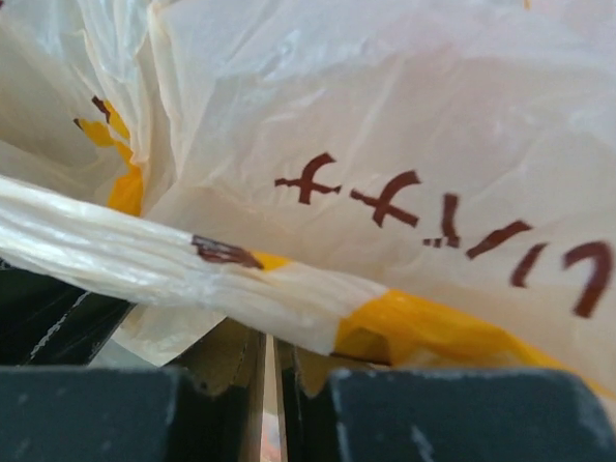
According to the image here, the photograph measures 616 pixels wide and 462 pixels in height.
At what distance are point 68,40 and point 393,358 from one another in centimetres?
17.8

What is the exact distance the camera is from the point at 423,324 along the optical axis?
93mm

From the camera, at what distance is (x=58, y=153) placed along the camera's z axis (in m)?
0.191

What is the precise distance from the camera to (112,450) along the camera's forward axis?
0.096ft

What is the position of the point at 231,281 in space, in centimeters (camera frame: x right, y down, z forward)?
(-1.7, 1.1, 9.6)

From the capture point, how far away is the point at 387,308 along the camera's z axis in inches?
3.74

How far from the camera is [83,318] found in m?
0.132

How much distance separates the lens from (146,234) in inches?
3.88

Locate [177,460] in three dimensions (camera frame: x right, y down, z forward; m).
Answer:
(-0.011, 0.019, 0.035)

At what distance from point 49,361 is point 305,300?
0.084 m

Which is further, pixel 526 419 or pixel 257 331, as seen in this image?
pixel 257 331

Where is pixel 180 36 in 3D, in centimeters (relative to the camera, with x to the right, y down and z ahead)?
(-4.9, -7.5, 16.9)

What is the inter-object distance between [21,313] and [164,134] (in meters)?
0.088

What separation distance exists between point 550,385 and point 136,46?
0.182 meters

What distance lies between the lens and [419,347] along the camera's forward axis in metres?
0.093

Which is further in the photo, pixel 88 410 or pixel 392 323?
pixel 392 323

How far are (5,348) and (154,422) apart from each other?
11.3 cm

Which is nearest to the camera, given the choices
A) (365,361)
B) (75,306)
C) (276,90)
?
(365,361)

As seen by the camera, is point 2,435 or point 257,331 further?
point 257,331

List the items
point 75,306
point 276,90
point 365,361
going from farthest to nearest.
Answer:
point 276,90, point 75,306, point 365,361

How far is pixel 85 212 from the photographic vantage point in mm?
97

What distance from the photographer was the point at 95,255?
3.83 inches

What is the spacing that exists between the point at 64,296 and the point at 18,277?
0.064 feet
